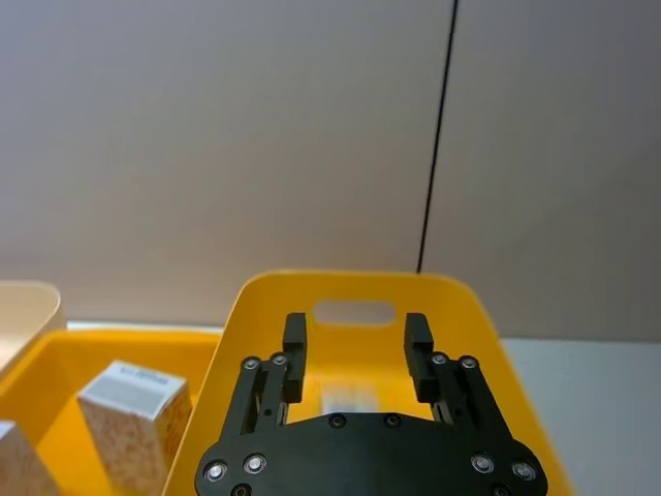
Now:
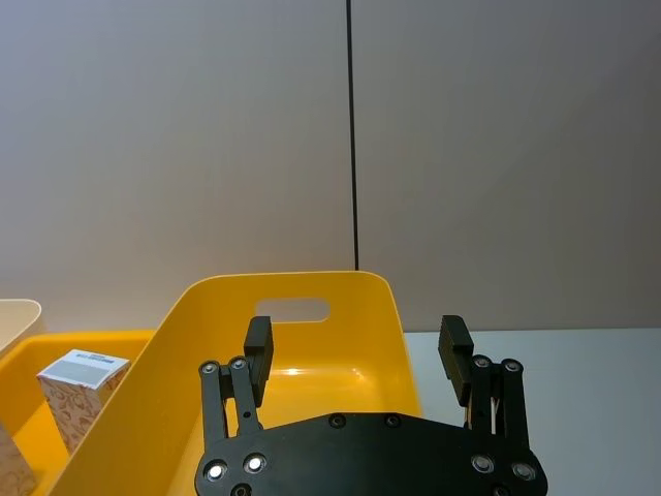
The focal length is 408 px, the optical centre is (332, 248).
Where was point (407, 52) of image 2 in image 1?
[523, 19]
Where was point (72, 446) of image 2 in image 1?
[113, 472]
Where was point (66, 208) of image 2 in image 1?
[88, 181]
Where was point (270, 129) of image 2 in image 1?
[343, 103]
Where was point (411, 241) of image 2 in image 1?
[486, 240]
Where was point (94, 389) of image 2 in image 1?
[151, 419]
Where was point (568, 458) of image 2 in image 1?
out of view
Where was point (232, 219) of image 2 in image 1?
[286, 204]
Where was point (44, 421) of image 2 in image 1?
[70, 428]
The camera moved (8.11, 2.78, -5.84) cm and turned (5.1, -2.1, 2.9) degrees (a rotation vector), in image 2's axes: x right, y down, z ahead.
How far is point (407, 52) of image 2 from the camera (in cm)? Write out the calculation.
Match in image 1: (523, 19)
Lens distortion: small
Without the rotation = (523, 19) rotated by (-5.1, 2.1, -2.9) degrees = (522, 52)
Disparity in x = 522 - 407 = 115 px
Pixels from centre = 522 - 332 = 190 px
Depth = (focal length × move right - pixels from centre × move ahead) / disparity = (408 × 8.11 - 190 × (-5.84)) / 115 = (3308.88 - (-1109.6)) / 115 = 4418.48 / 115 = 38.4 cm
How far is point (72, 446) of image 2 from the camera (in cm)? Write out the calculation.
Match in image 1: (113, 472)
Lens distortion: small
Without the rotation = (113, 472) rotated by (-5.1, 2.1, -2.9) degrees = (133, 528)
Disparity in y = 528 - 446 = 82 px
Pixels from centre = 528 - 248 = 280 px
Depth = (focal length × move down - pixels from centre × move ahead) / disparity = (408 × 2.78 - 280 × (-5.84)) / 82 = (1134.24 - (-1635.2)) / 82 = 2769.44 / 82 = 33.8 cm
